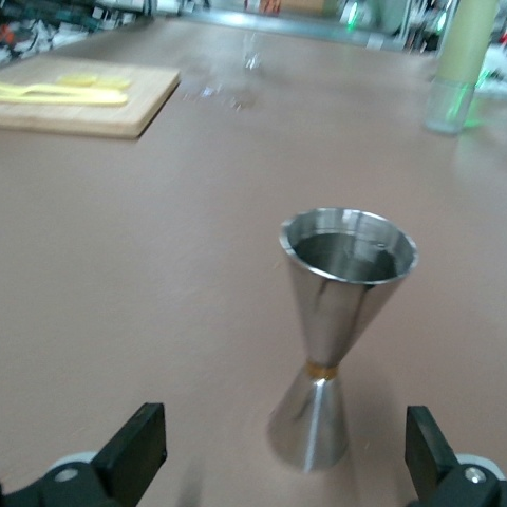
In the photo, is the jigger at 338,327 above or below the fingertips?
In the photo, the jigger at 338,327 is above the fingertips.
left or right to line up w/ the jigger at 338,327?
Right, I think.
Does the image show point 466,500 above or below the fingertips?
In the image, point 466,500 is below the fingertips.
